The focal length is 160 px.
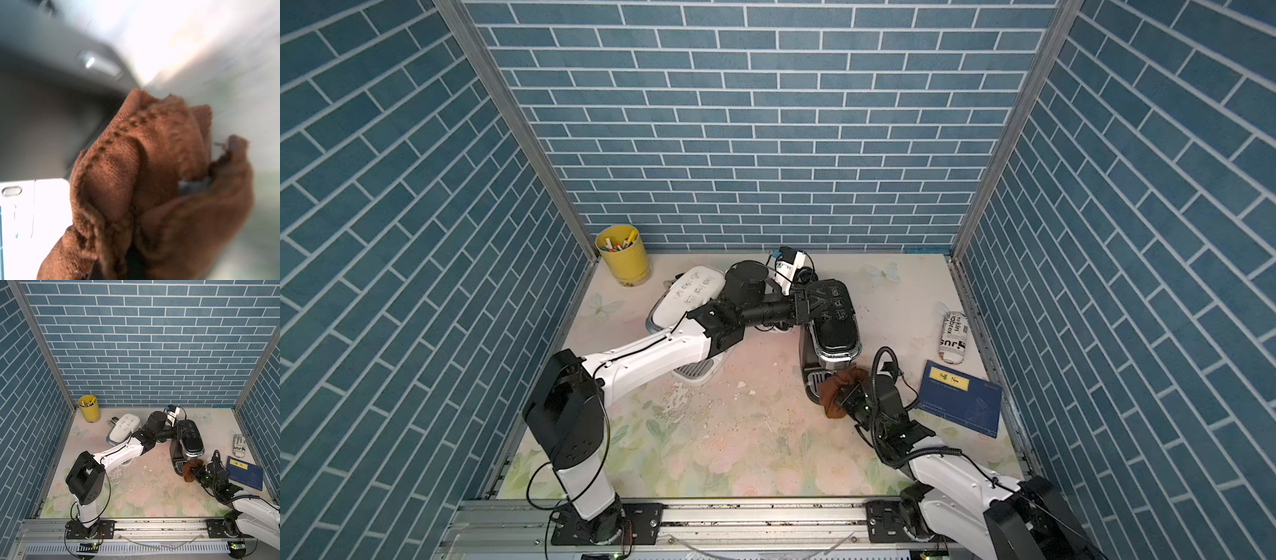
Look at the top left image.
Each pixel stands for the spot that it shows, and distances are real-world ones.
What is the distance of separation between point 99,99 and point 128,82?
1.31 inches

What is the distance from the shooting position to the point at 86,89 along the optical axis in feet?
0.329

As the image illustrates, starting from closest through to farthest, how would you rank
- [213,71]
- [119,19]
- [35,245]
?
[213,71] < [119,19] < [35,245]

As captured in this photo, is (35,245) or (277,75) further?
(35,245)

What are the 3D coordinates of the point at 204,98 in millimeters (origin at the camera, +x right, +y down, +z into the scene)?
(39, -24, 112)

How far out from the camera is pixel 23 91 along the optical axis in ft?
0.260

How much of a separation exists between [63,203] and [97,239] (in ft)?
0.636

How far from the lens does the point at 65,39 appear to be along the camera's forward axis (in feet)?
0.365

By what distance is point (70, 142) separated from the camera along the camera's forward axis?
0.433 ft

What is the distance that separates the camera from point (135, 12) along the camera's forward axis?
153 millimetres

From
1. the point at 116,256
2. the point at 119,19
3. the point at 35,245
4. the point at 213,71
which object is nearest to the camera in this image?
the point at 116,256

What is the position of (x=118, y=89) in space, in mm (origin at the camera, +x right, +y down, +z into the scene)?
(-16, -34, 118)

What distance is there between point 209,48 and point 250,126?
5.2cm

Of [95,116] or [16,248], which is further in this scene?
[16,248]

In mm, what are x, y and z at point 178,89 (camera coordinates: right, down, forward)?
(26, -33, 124)

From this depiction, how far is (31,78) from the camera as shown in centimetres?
7.7

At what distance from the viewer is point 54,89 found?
0.088 metres

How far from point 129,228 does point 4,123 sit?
92 millimetres

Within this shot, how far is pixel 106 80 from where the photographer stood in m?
0.112

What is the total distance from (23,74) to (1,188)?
289mm

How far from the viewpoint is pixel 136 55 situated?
0.488ft

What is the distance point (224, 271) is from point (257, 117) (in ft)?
0.270

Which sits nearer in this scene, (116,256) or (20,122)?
(116,256)
